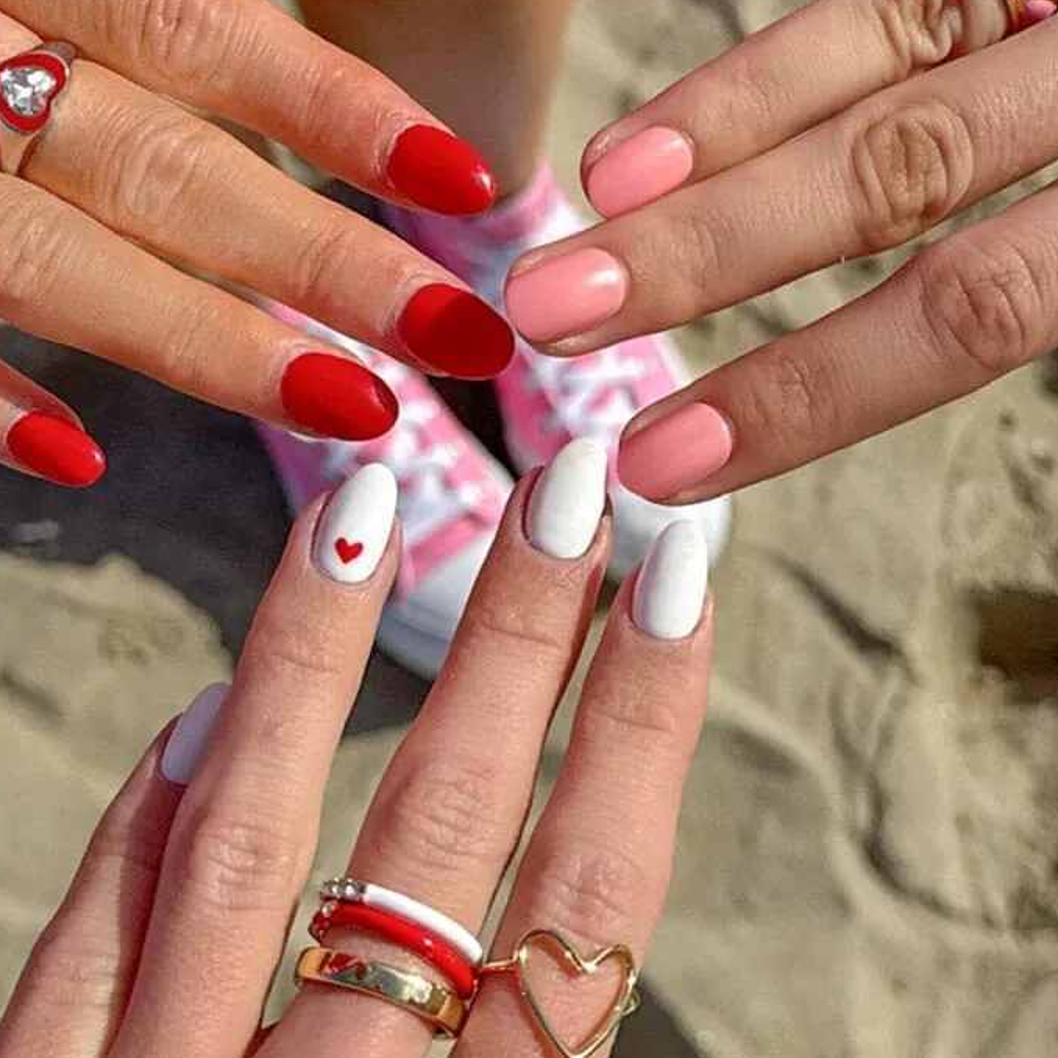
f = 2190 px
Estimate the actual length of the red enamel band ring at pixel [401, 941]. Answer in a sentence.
In the real world, the longest dimension of the red enamel band ring at pixel [401, 941] is about 0.7 inches.
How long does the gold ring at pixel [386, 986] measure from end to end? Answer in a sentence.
The maximum extent of the gold ring at pixel [386, 986] is roughly 0.7 inches.
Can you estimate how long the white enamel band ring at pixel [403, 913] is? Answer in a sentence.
At its longest, the white enamel band ring at pixel [403, 913] measures roughly 0.8 inches.
